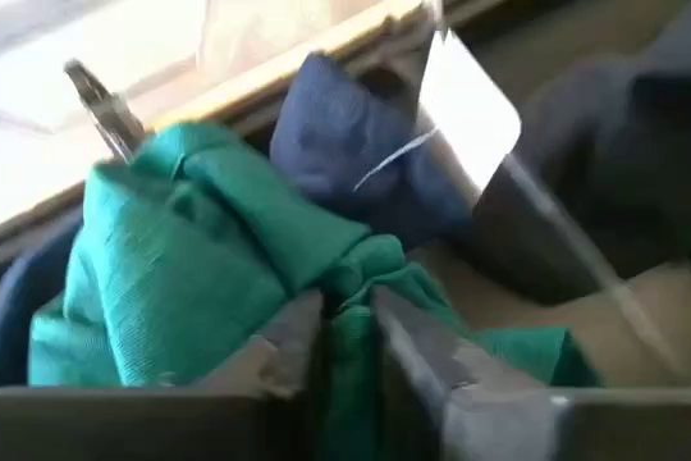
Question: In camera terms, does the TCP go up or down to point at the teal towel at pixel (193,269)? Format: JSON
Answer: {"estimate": "up"}

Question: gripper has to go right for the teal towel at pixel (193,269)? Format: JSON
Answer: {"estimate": false}

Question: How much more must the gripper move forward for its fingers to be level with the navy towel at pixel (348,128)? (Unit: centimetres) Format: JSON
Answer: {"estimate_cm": 4.4}

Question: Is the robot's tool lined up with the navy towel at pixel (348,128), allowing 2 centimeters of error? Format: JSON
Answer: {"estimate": false}

